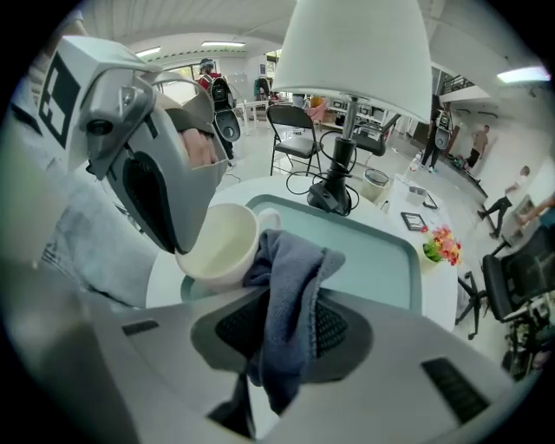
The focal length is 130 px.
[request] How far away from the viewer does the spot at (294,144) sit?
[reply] Looking through the camera, the spot at (294,144) is about 117.7cm away.
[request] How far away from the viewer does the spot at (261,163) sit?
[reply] Looking through the camera, the spot at (261,163) is about 179.0cm away.
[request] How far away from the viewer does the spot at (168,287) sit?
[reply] Looking through the camera, the spot at (168,287) is about 15.1cm away.
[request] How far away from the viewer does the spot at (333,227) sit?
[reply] Looking through the camera, the spot at (333,227) is about 23.2cm away.
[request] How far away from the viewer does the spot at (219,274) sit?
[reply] Looking through the camera, the spot at (219,274) is about 8.7cm away.
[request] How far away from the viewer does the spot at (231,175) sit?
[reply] Looking through the camera, the spot at (231,175) is about 161.3cm away.
